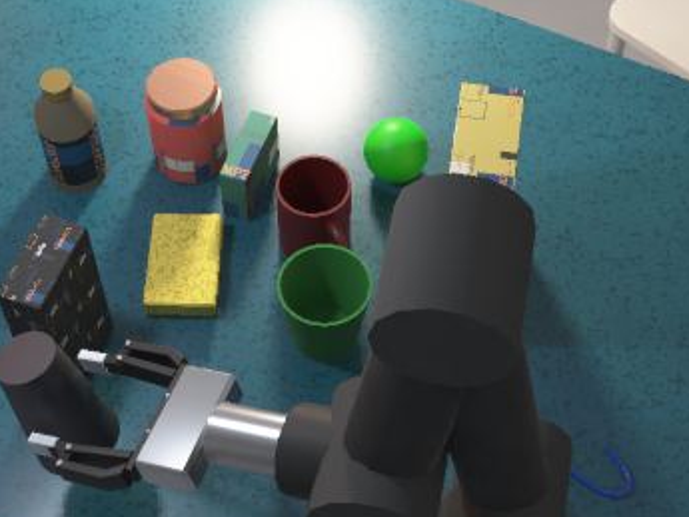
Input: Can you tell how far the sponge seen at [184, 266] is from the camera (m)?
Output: 1.35 m
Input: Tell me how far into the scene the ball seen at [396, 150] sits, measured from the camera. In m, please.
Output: 1.38 m
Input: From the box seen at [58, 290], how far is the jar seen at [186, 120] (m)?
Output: 0.25 m
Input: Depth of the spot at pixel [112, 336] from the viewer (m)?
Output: 1.33 m
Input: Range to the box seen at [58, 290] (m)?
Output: 1.18 m
